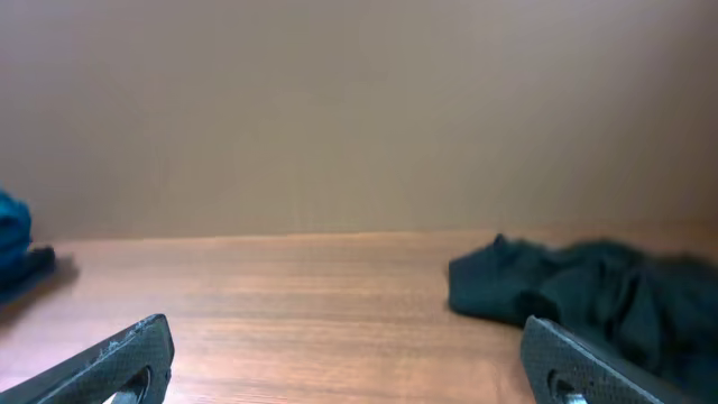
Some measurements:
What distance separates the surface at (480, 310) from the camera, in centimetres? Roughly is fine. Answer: The surface at (480, 310) sits about 40 centimetres away.
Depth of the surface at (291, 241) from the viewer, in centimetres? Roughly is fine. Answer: Close to 65 centimetres.
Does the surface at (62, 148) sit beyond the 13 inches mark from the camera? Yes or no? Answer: yes
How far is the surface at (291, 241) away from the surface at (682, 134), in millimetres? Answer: ~614 millimetres
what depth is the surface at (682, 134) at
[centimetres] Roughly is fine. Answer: The camera is 51 centimetres from the surface at (682, 134).
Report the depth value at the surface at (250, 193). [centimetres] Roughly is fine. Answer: Around 65 centimetres.
